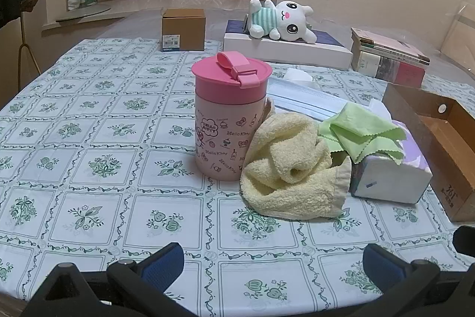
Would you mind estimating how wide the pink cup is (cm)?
7.7

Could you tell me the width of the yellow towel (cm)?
12.4

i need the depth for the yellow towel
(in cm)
30.4

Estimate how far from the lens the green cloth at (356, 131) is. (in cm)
33.6

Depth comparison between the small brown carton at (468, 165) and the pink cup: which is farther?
small brown carton

